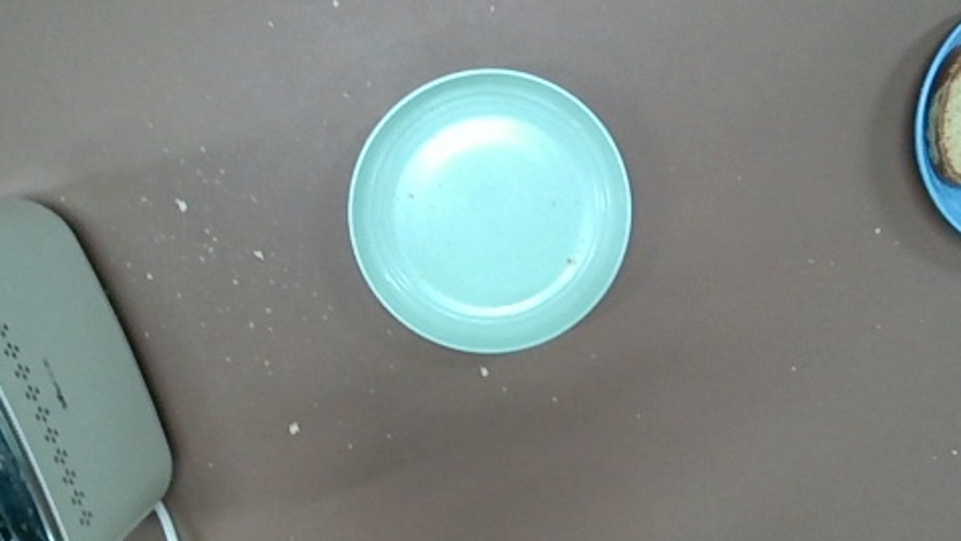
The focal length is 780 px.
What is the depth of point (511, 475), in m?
0.600
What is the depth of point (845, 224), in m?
0.573
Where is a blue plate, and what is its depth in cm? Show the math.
Position in the image: (491, 190)
Opposite edges: (490, 71), (490, 352)
Span in pixels = 352 − 71 = 281 px
Real span ≈ 19.8 cm
Depth = focal length × real span ÷ span in pixels = 780 × 19.8 ÷ 281 = 55.0 cm
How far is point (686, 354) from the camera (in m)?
0.587
